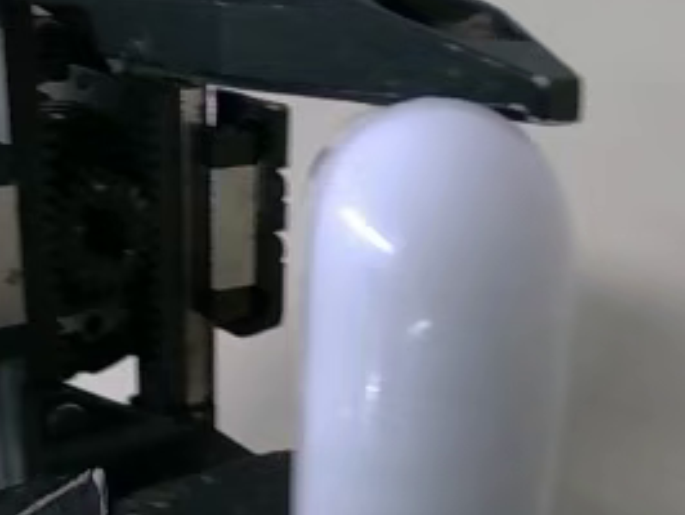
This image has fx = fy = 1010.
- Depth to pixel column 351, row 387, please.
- Depth: 3 inches.
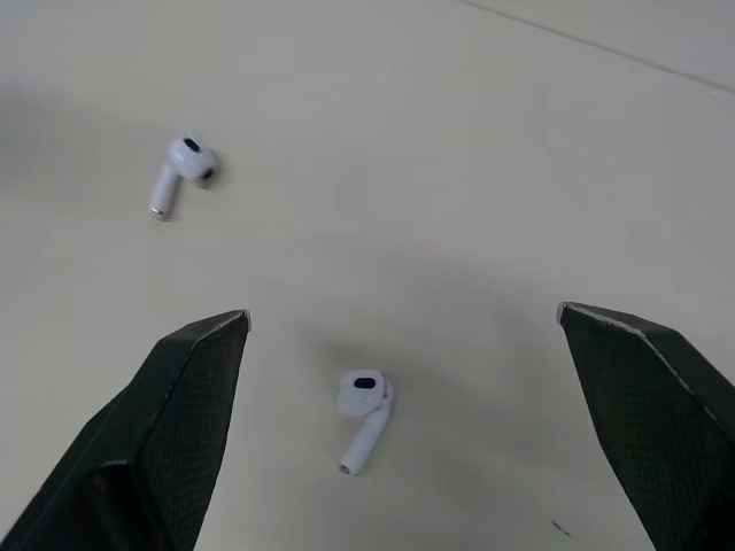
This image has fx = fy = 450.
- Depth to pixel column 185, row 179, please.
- Depth: 6 inches.
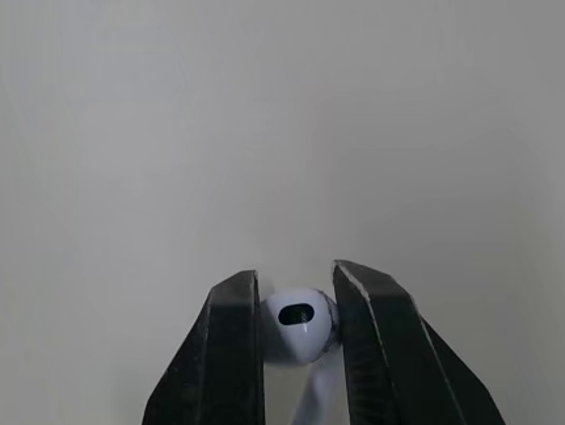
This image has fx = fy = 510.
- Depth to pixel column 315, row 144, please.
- Depth: 5 inches.
